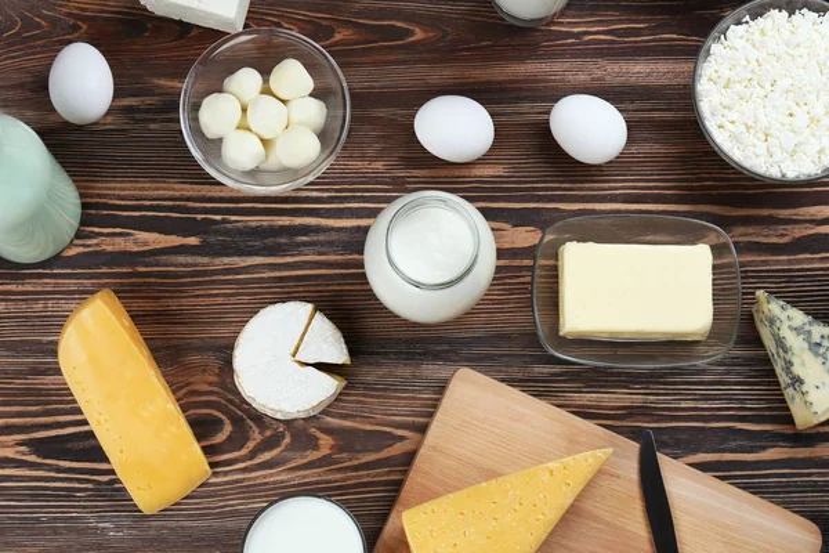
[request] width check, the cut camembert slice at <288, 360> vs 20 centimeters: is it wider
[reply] Nope
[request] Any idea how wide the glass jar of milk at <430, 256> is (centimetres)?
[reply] 8.7 centimeters
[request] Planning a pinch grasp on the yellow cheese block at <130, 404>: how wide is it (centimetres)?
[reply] 6.1 centimeters
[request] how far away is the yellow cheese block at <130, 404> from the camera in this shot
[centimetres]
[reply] 96.7 centimeters
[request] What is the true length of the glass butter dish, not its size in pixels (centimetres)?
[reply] 15.1 centimeters
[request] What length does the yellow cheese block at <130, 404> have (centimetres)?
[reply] 15.5 centimeters
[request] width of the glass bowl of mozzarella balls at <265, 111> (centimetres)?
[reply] 11.9 centimeters
